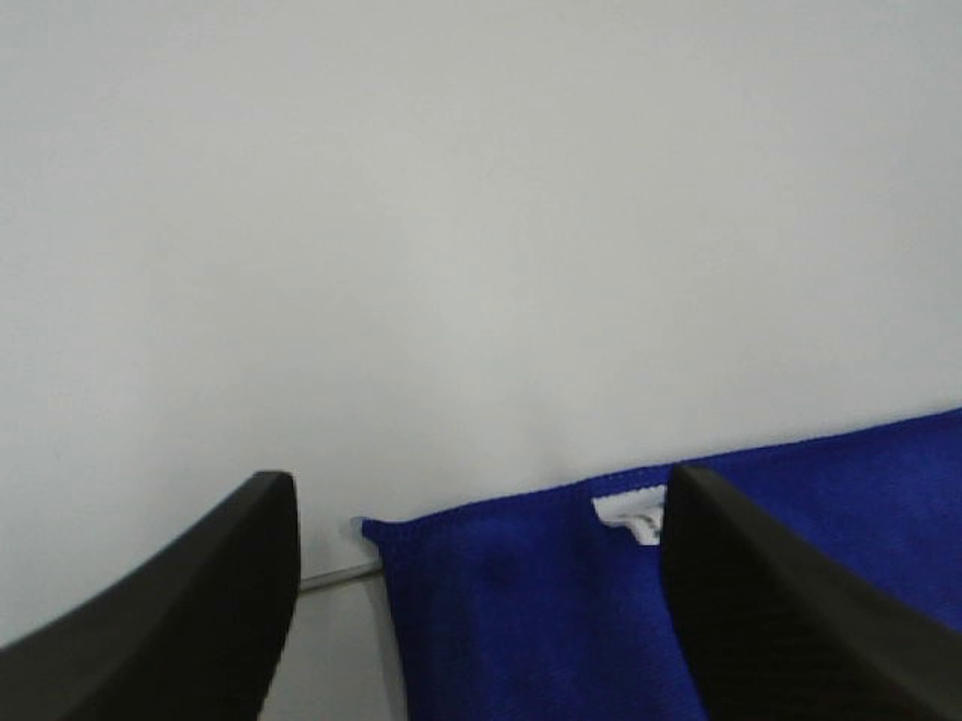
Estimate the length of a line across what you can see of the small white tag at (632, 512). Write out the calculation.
Actual size ~ 1.4 cm
Edge pixels: (628, 492), (639, 544)
Apparent size = sqrt((639 - 628)**2 + (544 - 492)**2) = 53 px
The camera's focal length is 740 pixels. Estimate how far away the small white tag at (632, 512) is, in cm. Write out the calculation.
Depth = focal length * actual size / apparent size = 740 * 1.4 / 53 = 19.5 cm
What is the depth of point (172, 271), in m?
0.227
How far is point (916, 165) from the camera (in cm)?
33.6
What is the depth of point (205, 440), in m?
0.199
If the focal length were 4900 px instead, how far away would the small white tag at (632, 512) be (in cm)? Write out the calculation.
Depth = focal length * actual size / apparent size = 4900 * 1.4 / 53 = 129.4 cm
